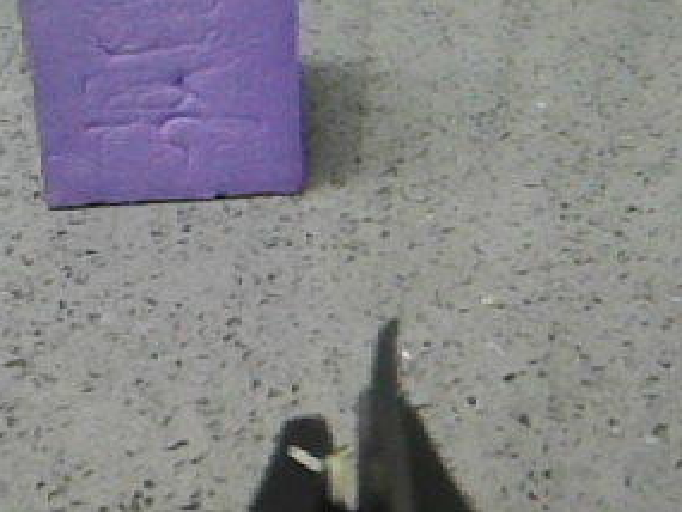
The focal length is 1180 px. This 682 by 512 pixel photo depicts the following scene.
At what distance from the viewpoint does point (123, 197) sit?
0.269 meters

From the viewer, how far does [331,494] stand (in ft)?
0.323

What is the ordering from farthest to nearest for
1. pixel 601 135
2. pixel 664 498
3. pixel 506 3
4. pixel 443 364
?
pixel 506 3
pixel 601 135
pixel 443 364
pixel 664 498

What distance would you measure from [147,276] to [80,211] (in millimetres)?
31

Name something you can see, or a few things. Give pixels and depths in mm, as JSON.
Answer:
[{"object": "rough-faced purple cube", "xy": [161, 32], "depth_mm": 247}]

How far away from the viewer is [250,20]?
0.248 m

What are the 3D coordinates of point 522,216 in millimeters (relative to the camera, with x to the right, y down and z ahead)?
(41, -9, 267)

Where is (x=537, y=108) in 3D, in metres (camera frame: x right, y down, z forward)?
(0.052, -0.039, 0.309)

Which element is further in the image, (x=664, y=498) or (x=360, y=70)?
(x=360, y=70)

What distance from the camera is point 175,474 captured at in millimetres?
204

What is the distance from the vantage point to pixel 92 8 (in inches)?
9.54

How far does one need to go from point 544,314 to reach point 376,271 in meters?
0.036

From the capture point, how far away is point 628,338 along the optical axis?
23.3 cm

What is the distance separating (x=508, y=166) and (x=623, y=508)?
0.108 meters

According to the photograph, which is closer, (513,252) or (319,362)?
(319,362)

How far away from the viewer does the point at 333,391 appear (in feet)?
0.722

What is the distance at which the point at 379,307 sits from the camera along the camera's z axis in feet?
0.789

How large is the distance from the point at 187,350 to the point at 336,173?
0.071 meters
